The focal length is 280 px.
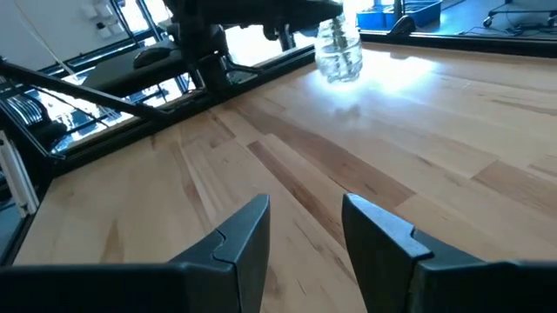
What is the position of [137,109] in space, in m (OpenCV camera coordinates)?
(-0.285, -0.092, 0.544)

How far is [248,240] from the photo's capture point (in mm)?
67

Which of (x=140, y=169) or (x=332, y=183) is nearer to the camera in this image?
(x=332, y=183)

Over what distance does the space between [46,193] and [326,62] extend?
0.522 m

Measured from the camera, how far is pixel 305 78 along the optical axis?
602 millimetres

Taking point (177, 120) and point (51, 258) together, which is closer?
point (51, 258)

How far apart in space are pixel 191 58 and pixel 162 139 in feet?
0.558

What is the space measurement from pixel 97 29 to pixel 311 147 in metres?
3.018

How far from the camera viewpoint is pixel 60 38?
244.4 cm

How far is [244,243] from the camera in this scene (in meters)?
0.066

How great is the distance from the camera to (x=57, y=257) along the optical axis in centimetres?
32.1

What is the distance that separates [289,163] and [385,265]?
0.935 feet

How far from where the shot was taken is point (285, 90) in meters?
0.574

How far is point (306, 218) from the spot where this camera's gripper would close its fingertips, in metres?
0.168

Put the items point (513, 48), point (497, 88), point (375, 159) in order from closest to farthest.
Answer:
point (375, 159) → point (497, 88) → point (513, 48)

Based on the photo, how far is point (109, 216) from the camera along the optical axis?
0.365 m

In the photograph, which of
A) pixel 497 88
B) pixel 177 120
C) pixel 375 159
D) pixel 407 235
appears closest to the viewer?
pixel 407 235

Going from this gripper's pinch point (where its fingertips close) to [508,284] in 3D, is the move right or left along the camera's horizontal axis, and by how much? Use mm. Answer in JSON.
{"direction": "right", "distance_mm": 19}

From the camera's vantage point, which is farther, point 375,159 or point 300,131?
point 300,131

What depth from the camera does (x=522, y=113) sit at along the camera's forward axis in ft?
1.037

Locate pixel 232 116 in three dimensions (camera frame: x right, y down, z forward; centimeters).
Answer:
(-9.9, -7.7, 53.5)

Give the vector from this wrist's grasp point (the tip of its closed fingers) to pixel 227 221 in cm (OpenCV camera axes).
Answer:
(-2.7, 0.0, -3.0)

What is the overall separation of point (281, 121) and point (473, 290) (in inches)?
16.86

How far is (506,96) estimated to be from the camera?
35.2 cm

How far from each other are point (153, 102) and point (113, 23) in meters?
2.620

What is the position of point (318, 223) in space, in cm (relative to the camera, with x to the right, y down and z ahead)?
(3.1, 6.2, 26.4)

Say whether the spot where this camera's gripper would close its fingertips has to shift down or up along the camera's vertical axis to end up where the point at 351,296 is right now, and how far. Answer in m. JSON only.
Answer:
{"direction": "down", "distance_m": 0.081}
